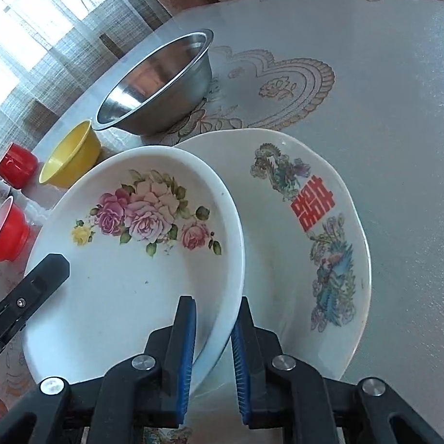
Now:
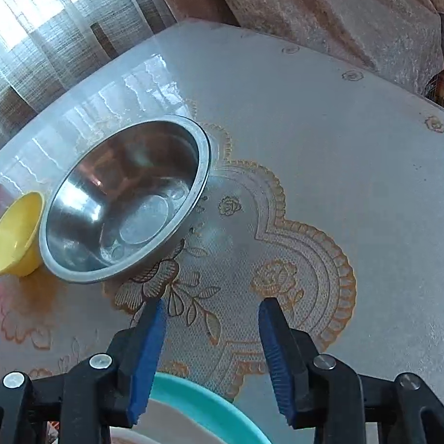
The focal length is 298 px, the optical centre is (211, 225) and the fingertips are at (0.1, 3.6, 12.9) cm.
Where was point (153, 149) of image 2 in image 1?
[175, 60]
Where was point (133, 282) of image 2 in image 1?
[171, 134]
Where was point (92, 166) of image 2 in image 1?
[134, 78]
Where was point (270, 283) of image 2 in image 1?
[272, 89]
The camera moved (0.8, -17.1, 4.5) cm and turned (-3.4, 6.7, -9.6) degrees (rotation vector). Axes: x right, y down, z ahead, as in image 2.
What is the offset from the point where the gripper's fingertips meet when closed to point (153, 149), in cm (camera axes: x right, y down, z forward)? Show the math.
Same point in image 1: (175, 60)
Lens distortion: too large to triangulate
Depth by eye ≈ 28.3 cm
Right of the camera ≈ -5.7 cm
Down from the camera ≈ -7.5 cm
Offset = (right, down, depth) - fingertips = (-5.7, -7.5, 28.3) - (0.1, 3.6, 12.9) = (-5.8, -11.1, 15.4) cm
Between the fingers? no
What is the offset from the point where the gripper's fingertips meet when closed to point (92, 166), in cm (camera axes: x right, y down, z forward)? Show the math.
Same point in image 1: (134, 78)
Lens distortion: too large to triangulate
Depth by eye ≈ 28.9 cm
Right of the camera ≈ -12.4 cm
Down from the camera ≈ -6.2 cm
Offset = (right, down, depth) - fingertips = (-12.4, -6.2, 28.9) - (0.1, 3.6, 12.9) = (-12.5, -9.8, 16.0) cm
Between the fingers? no
